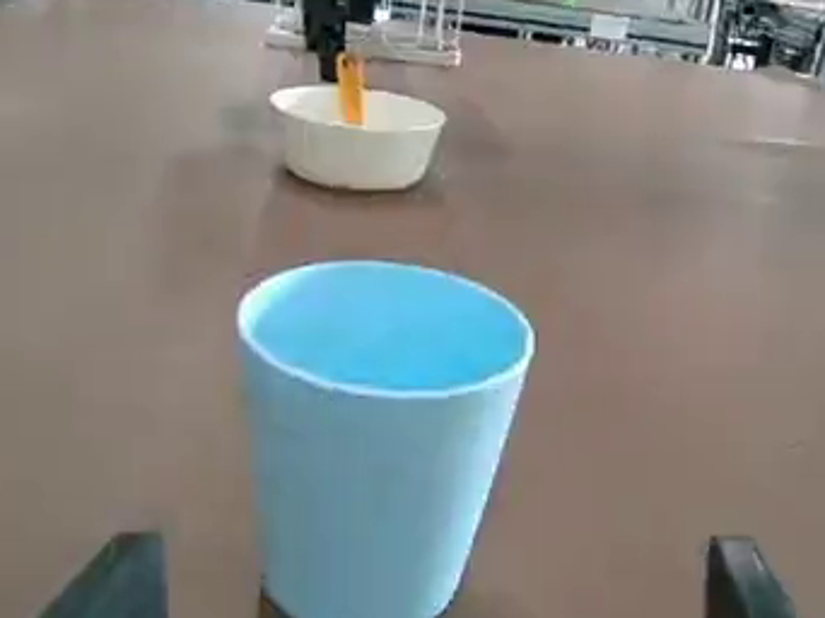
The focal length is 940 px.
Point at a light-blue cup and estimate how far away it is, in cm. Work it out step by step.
Pixel: (350, 498)
Opposite edges: (254, 450), (500, 450)
Span in pixels = 500 - 254 = 246 px
Physical span ≈ 6.2 cm
Depth = focal length · physical span / span in pixels = 940 · 6.2 / 246 = 23.7 cm
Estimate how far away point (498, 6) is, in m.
1.965
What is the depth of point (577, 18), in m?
2.010
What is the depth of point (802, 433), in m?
0.399
